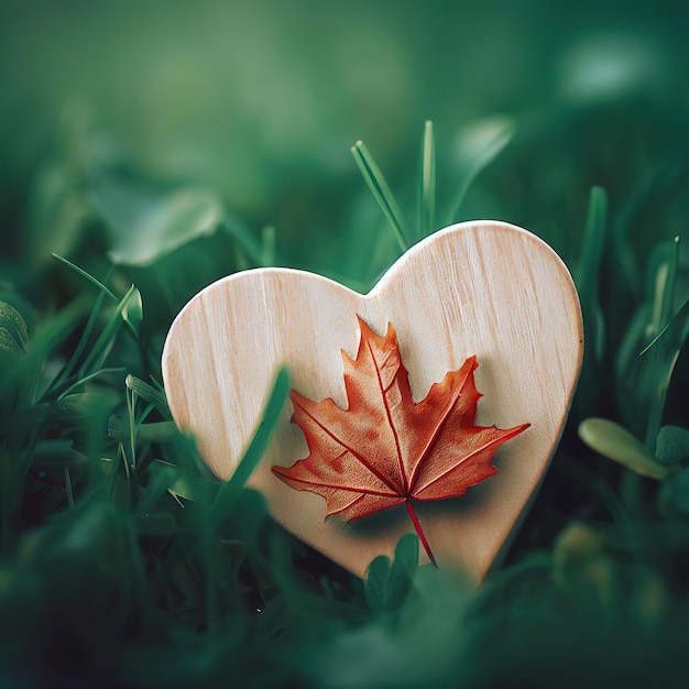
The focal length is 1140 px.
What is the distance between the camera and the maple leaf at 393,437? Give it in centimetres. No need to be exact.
That's 22 centimetres.
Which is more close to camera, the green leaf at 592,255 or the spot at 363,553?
I'd say the spot at 363,553.
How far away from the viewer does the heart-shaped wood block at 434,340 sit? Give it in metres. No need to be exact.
0.22 metres from the camera.
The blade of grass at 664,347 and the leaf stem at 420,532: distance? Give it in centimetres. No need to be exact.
My estimate is 7 centimetres.
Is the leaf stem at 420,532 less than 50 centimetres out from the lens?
yes
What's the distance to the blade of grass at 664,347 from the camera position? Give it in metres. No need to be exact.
That's 0.24 metres.
